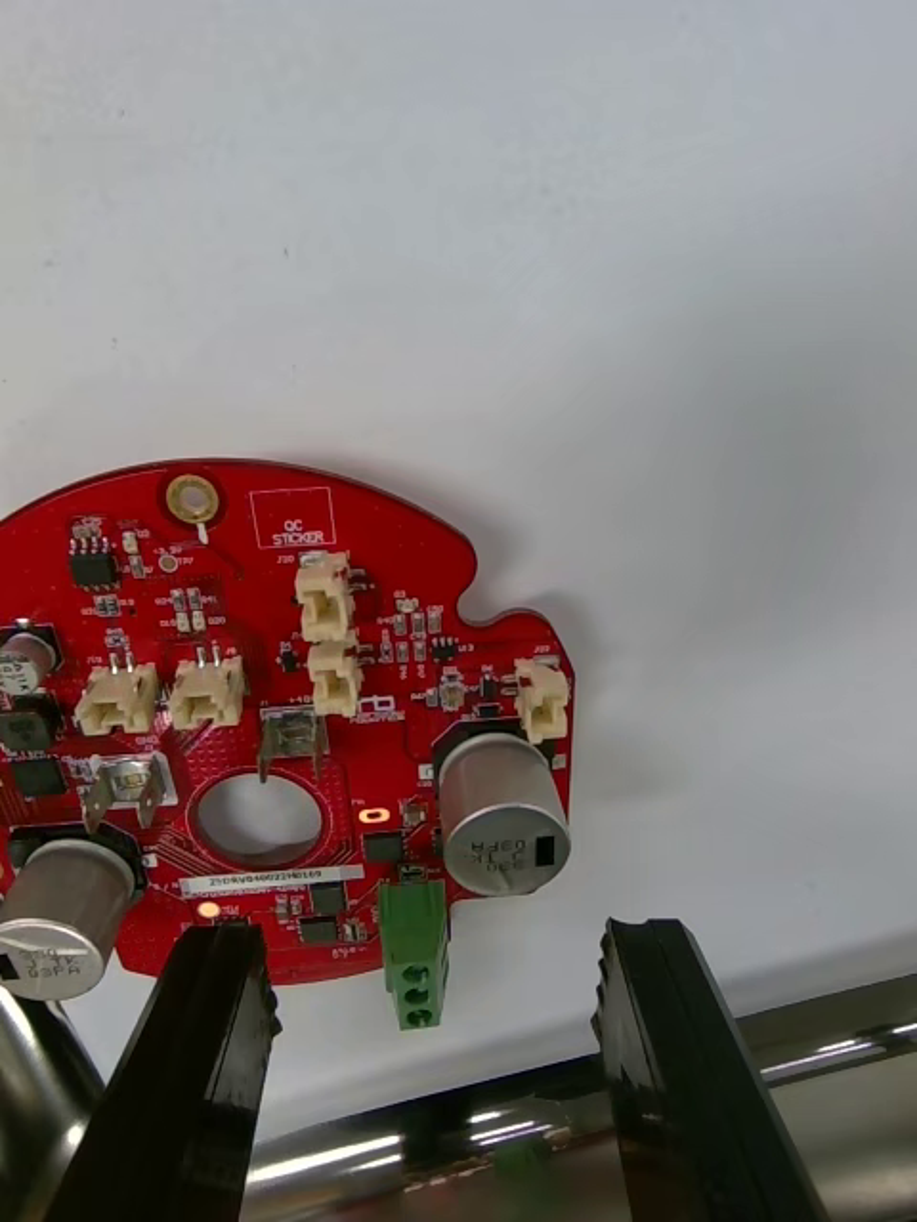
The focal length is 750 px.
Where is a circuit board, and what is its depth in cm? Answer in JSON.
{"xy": [170, 575], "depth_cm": 9.1}
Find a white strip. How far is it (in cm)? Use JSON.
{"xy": [266, 881], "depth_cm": 11.5}
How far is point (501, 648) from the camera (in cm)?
10.0
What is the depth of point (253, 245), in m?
0.093
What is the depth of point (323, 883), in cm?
11.6
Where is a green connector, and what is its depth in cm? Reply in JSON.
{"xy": [415, 930], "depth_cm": 11.2}
